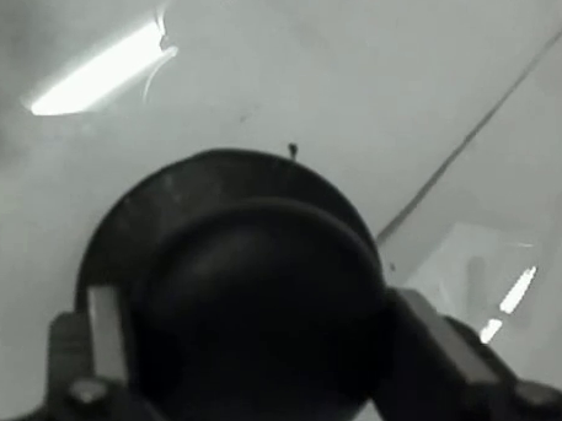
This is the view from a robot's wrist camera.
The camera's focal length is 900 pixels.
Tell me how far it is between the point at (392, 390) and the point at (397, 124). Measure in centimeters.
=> 7.5
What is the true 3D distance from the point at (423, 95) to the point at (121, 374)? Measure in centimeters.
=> 11.9
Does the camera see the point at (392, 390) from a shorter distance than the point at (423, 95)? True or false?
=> True
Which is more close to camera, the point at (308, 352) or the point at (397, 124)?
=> point at (308, 352)
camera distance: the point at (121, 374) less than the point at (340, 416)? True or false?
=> True
